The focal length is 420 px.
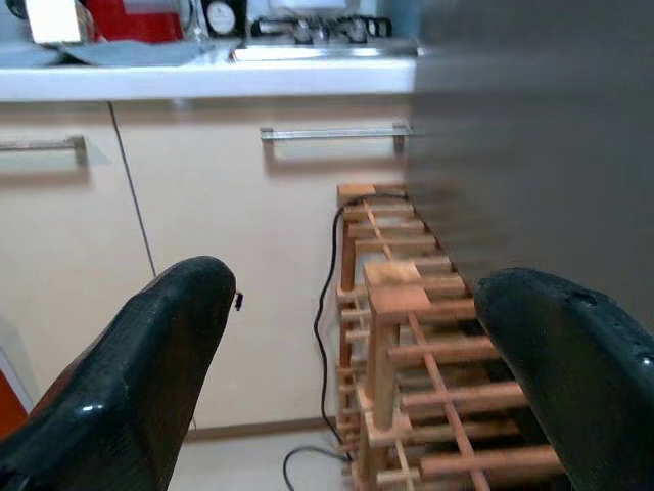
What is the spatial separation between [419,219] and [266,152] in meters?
0.238

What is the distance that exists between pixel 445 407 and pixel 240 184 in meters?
0.433

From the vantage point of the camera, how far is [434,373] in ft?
1.055

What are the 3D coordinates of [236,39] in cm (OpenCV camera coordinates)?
(-20.1, -45.9, 94.1)

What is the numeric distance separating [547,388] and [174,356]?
0.232ft

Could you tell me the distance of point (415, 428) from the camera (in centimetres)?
48.7

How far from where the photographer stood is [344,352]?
2.465 feet

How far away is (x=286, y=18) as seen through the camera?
0.861 m

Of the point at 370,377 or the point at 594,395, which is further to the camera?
the point at 370,377

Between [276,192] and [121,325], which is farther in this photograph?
[276,192]

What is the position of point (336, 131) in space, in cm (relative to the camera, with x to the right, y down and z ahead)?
(1.7, -15.4, 58.5)

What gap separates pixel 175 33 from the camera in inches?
34.53

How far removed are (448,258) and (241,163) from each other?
0.320 m

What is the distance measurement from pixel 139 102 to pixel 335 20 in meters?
0.486

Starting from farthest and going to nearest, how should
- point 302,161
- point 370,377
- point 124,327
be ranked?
point 302,161
point 370,377
point 124,327

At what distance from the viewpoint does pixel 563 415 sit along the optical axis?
0.076 m

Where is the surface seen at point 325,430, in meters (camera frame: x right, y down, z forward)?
(0.002, 0.443, 0.965)

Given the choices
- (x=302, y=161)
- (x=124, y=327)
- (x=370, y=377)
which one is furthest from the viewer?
(x=302, y=161)

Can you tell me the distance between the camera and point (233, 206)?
63.5cm

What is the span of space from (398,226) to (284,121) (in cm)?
21.5

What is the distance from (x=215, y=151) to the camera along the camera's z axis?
591 mm

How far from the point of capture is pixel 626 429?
6.1 centimetres

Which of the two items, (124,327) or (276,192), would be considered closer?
(124,327)
